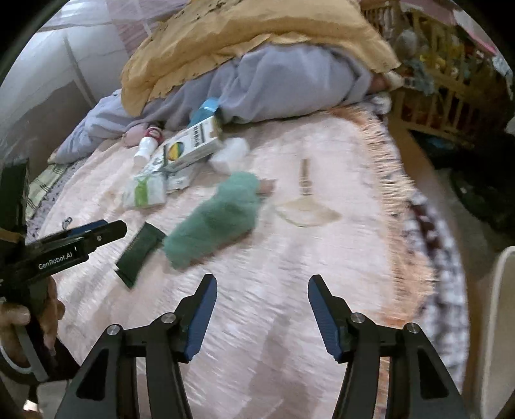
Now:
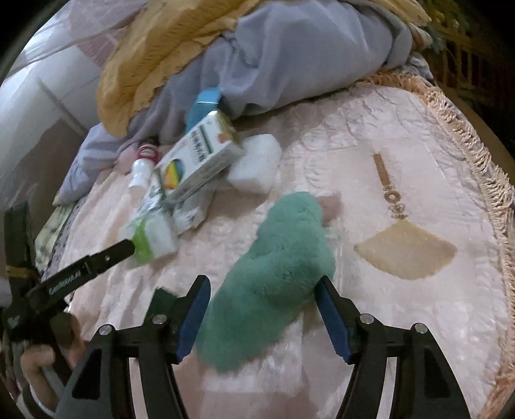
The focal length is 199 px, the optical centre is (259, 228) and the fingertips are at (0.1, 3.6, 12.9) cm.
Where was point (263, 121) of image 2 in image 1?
[242, 129]
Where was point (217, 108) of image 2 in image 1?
[214, 114]
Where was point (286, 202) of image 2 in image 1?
[234, 178]
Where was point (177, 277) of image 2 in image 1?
[160, 219]
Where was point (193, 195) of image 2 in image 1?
[185, 168]
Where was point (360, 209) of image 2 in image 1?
[283, 188]
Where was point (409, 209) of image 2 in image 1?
[314, 191]
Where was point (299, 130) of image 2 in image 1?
[263, 139]
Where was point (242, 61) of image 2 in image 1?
[238, 85]
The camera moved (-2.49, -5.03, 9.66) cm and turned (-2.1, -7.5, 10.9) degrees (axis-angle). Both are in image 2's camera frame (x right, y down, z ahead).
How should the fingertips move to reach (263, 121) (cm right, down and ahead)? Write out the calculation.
Match in image 1: (242, 129)
Lens distortion: too large to triangulate
Depth by eye: about 24.0 cm
Right of the camera: about 0.5 cm
Down from the camera: about -14.4 cm
From the fingertips = (right, down, depth) - fingertips = (0.5, -14.4, 24.0) - (0.1, 3.6, 12.9) = (0.4, -18.0, 11.1) cm
Between the fingers? no
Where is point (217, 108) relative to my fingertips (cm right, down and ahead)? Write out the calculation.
Match in image 1: (214, 114)
Lens distortion: too large to triangulate
Depth by eye: about 18.3 cm
Right of the camera: about -4.5 cm
Down from the camera: about -13.0 cm
From the fingertips = (right, down, depth) - fingertips = (-4.5, -13.0, 18.3) - (0.1, 3.6, 12.9) = (-4.6, -16.6, 5.4) cm
Between the fingers? no
